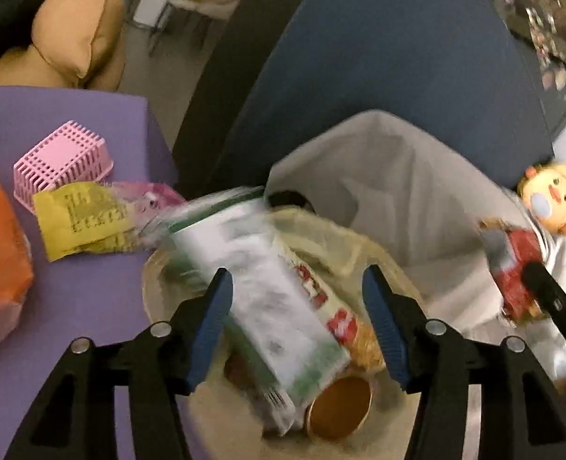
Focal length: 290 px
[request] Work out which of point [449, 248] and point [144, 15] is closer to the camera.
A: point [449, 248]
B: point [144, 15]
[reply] A
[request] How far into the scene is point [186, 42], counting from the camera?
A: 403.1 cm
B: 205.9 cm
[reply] B
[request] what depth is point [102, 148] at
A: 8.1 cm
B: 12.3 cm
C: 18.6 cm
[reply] C
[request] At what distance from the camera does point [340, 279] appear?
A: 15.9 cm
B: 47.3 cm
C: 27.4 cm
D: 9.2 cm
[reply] C
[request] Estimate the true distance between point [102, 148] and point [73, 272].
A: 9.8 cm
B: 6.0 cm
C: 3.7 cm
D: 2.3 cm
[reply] A
